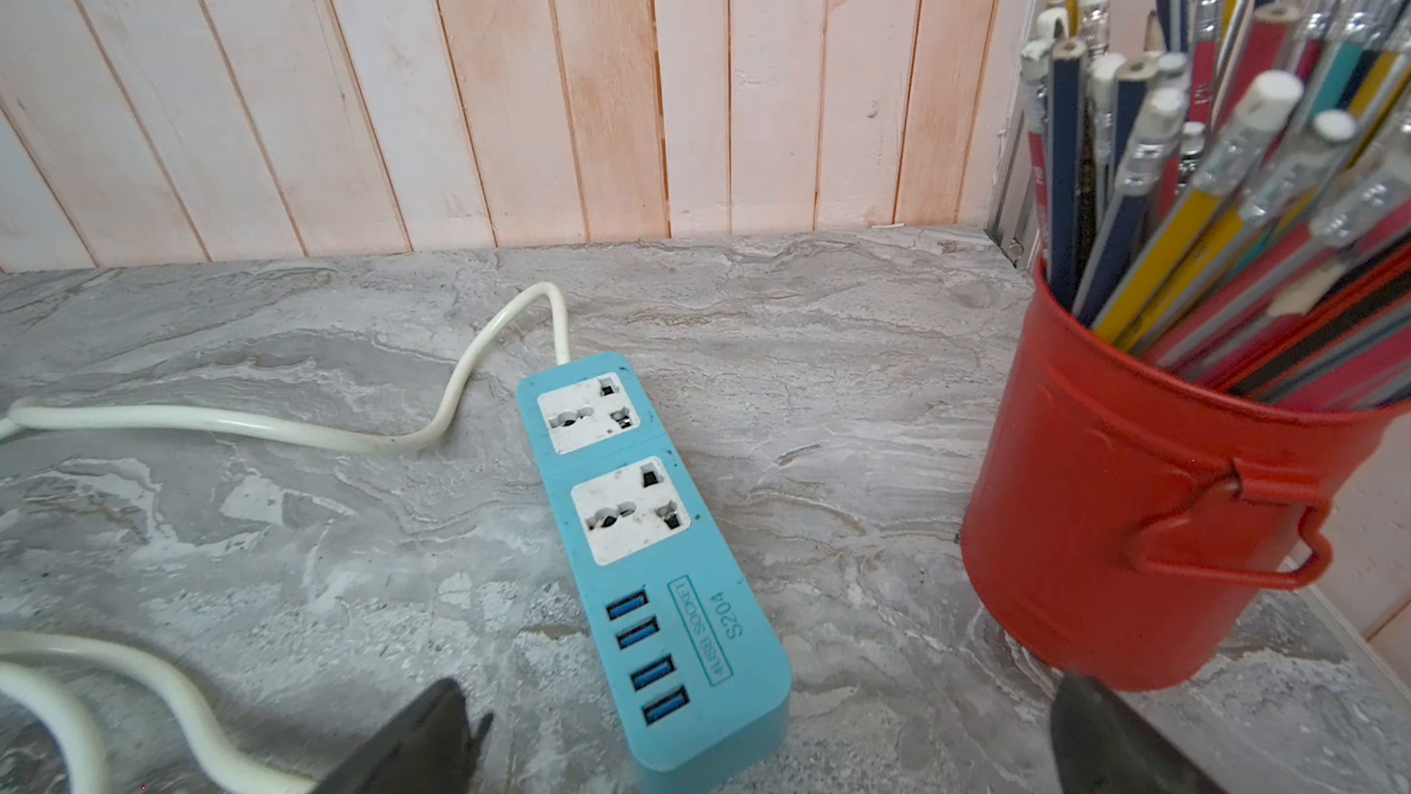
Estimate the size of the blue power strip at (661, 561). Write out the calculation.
True size ≈ 16.3 cm
Opposite edges: (598, 356), (729, 777)
Size in pixels = √((729 − 598)² + (777 − 356)²) = 441 px
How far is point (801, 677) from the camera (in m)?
0.209
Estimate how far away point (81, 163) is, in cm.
42.2
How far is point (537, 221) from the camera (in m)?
0.479
